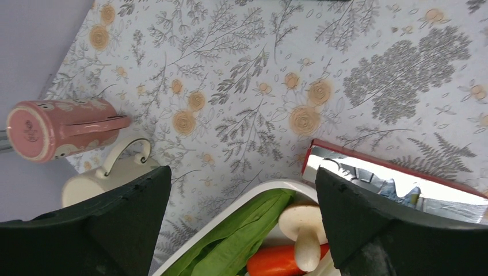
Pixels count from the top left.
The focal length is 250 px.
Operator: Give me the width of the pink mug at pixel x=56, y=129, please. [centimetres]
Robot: 8.1 cm
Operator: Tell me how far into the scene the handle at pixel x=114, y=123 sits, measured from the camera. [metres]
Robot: 0.365 m
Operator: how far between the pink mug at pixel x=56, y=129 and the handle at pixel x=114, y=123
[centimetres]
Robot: 7.0 cm
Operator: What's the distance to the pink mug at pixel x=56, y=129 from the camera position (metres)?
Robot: 0.324 m
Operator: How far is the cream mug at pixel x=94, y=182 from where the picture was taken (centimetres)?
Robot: 31.8 cm
